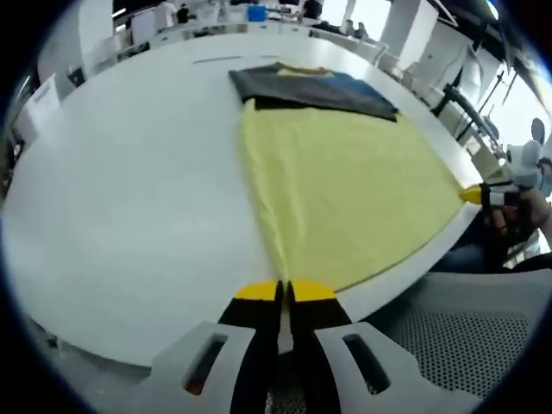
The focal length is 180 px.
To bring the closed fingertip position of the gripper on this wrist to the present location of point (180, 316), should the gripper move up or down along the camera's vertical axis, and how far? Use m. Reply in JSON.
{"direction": "down", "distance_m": 0.029}

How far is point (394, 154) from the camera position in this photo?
22.1 centimetres

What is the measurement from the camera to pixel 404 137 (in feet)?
0.844

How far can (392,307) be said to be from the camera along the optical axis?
0.124 meters

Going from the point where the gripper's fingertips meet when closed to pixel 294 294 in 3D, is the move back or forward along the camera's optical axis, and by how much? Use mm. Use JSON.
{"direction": "back", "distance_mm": 34}

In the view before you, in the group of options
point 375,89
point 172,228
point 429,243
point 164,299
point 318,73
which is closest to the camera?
point 164,299

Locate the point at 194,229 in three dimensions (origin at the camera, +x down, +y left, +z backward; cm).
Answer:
(2.1, 7.0, -13.2)

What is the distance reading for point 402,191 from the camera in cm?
18.7

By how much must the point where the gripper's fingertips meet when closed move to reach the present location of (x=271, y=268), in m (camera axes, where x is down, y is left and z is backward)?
(-0.003, 0.006, -0.002)

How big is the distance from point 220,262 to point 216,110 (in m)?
0.195

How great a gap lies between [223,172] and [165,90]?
260mm

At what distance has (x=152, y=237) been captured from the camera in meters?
0.121

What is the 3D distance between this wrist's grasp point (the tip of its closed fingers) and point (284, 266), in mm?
6

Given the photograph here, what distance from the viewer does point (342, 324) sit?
2.47 inches

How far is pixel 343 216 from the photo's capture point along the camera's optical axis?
6.13 inches

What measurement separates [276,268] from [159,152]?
0.571 feet

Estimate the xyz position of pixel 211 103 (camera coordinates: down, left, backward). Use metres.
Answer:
(-0.142, 0.102, -0.221)

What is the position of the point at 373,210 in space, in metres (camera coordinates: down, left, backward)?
(0.006, -0.088, -0.165)

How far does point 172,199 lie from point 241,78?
246mm

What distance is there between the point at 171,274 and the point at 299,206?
0.386ft

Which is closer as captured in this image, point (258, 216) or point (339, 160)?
point (258, 216)

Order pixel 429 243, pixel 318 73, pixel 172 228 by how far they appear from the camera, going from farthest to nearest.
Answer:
pixel 318 73 → pixel 429 243 → pixel 172 228

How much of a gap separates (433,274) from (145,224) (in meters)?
0.294

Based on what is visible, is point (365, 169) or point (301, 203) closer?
point (301, 203)

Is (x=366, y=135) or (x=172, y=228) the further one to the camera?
(x=366, y=135)

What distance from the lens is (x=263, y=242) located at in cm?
13.5

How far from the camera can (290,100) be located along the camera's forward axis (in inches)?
9.25
